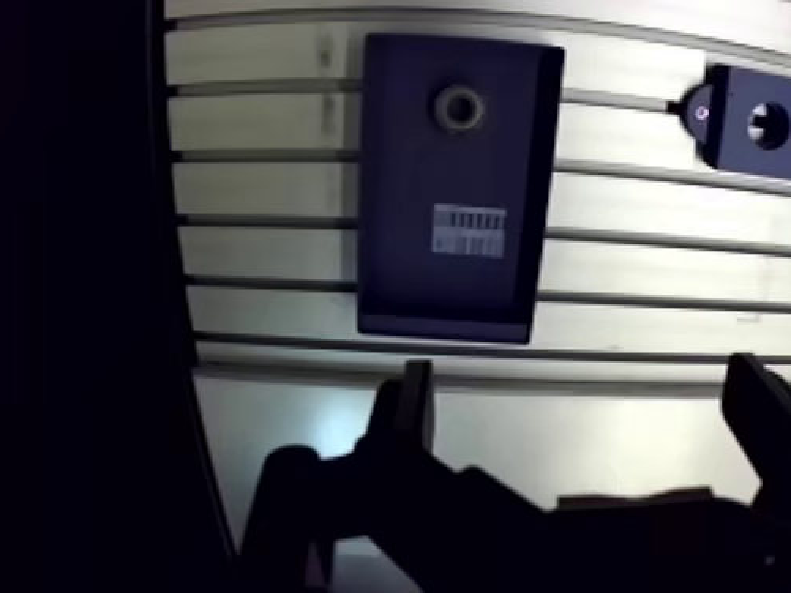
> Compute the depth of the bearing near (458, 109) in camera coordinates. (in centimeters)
About 38.8 centimeters
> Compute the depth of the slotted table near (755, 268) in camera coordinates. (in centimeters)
About 44.8 centimeters
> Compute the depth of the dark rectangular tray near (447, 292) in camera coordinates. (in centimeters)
About 44.5 centimeters
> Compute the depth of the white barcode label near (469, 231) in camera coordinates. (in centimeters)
About 42.6 centimeters
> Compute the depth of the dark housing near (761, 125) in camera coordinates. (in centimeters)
About 39.8 centimeters
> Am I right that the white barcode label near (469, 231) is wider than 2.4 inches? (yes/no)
No
